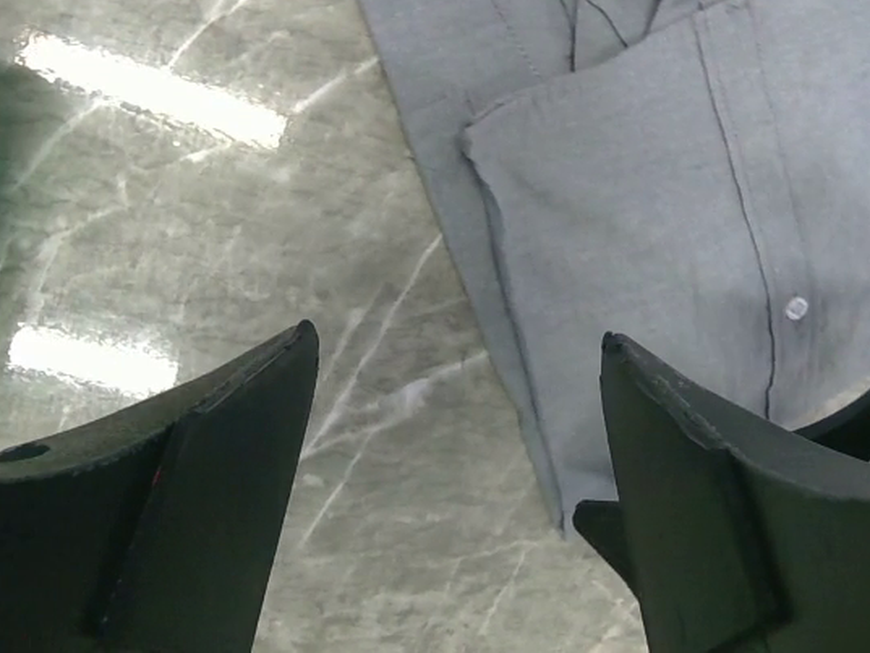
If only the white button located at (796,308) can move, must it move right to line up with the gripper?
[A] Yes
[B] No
B
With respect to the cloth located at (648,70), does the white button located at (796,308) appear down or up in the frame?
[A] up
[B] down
B
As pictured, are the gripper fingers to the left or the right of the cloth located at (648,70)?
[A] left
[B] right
A
